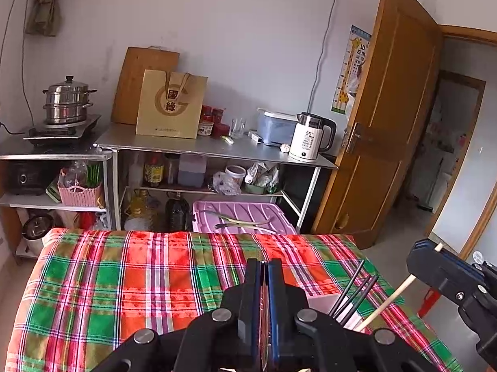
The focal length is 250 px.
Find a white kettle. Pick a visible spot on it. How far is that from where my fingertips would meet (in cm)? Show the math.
Where the fingertips would meet: at (265, 266), depth ~ 13.1 cm
White kettle: at (308, 136), depth ~ 120.1 cm
Ahead = object depth - fingertip depth = 120.1 - 13.1 = 107.0 cm
Right of the fingertips ~ 21.2 cm
Down from the fingertips ~ -35.8 cm
Total distance = sqrt(ahead**2 + right**2 + down**2) = sqrt(107.0**2 + 21.2**2 + (-35.8)**2) = 114.8 cm
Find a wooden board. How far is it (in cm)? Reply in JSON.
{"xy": [138, 59], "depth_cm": 107.9}
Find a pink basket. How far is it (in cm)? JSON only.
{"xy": [77, 196], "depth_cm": 89.5}
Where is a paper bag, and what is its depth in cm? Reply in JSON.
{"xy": [170, 101], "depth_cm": 105.5}
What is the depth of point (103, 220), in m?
1.109
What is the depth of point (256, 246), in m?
0.569
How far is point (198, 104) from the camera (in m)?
1.127
